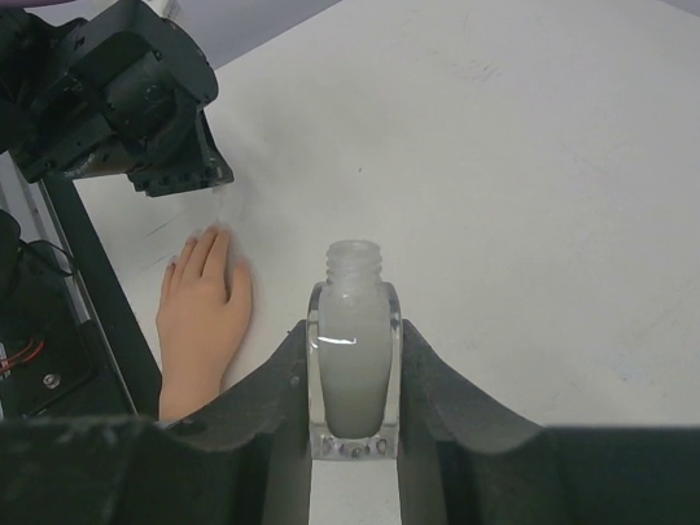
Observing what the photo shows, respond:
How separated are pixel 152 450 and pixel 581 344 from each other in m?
0.413

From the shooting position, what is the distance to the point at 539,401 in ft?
1.243

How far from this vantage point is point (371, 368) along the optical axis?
0.365 ft

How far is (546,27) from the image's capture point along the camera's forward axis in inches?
24.38

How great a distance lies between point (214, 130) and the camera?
0.627 metres

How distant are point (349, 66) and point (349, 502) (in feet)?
1.675

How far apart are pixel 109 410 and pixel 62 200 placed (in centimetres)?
30.3

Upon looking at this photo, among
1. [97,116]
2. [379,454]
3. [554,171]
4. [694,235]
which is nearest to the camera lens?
[379,454]

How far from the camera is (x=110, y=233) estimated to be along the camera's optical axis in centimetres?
56.1

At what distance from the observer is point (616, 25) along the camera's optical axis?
597mm

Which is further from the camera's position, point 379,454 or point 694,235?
point 694,235

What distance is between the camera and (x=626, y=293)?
41.3 centimetres

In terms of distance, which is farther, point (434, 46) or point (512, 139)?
point (434, 46)

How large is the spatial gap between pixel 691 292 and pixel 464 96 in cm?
31.3

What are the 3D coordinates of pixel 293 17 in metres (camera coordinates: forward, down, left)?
(0.803, -0.387, 0.089)

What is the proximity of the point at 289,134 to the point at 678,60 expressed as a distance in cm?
44.0

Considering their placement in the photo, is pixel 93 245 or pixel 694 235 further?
pixel 93 245

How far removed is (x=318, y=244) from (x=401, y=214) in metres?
0.087

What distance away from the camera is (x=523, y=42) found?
612 millimetres

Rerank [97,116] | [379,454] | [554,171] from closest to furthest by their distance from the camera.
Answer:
[379,454] → [97,116] → [554,171]

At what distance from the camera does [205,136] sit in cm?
44.9

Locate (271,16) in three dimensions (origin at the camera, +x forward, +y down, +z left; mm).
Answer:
(782, -378, 120)

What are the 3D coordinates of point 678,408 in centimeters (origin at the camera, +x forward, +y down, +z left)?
(35.8, 10.6, -23.9)
